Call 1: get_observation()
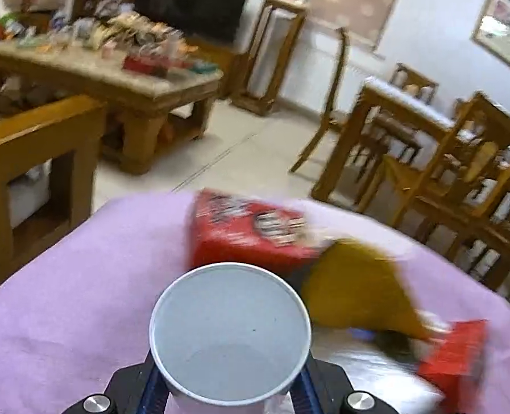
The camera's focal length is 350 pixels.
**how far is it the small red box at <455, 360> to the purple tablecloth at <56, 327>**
232 millimetres

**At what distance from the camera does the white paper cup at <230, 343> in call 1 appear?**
101 millimetres

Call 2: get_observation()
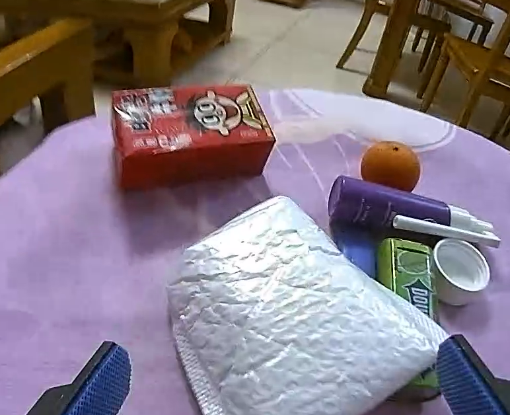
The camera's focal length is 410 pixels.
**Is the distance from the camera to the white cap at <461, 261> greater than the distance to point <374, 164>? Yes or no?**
no

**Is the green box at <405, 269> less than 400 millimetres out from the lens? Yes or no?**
yes

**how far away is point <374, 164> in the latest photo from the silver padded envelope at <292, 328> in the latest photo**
129 millimetres

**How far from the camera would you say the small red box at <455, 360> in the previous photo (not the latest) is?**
175 millimetres

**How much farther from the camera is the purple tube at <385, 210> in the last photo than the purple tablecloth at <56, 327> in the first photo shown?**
56 millimetres

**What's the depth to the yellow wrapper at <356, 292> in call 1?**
177 millimetres

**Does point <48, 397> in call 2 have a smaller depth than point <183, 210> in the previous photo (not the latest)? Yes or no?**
yes

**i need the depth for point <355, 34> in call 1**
3065 millimetres

